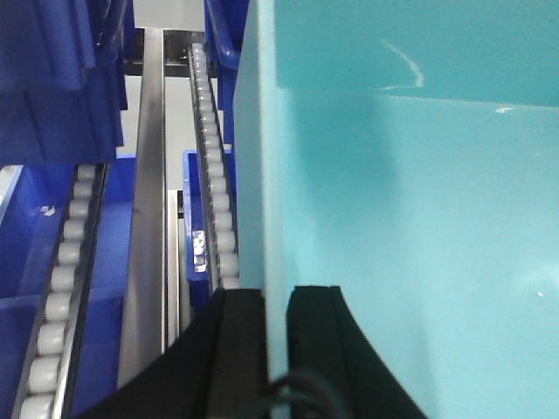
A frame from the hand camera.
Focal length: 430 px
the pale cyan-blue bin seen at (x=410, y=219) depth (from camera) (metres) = 0.217
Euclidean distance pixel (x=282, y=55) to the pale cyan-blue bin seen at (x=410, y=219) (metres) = 0.106
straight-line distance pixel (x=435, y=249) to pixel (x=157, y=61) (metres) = 0.664
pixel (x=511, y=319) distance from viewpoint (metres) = 0.209
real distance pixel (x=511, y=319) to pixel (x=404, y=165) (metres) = 0.089
